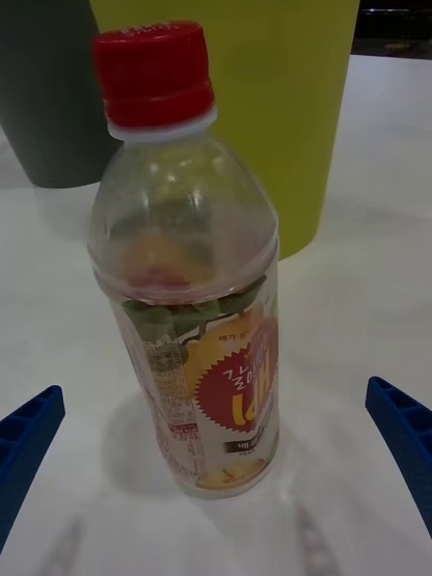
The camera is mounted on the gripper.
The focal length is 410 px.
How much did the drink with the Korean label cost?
Can't tell from the photo.
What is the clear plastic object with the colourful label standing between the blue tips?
Bottle
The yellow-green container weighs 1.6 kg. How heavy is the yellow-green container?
The yellow-green container weighs 1.6 kg.
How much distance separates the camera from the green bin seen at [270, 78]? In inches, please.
9.8 in
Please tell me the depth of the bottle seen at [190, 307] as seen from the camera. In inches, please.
4.9 in
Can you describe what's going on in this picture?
A clear plastic bottle with a red cap and a colourful label with Korean writing stands on a white surface. Behind it are a yellow-green container and a dark gray one. Two blue gripper tips reach in from the left and right edges.
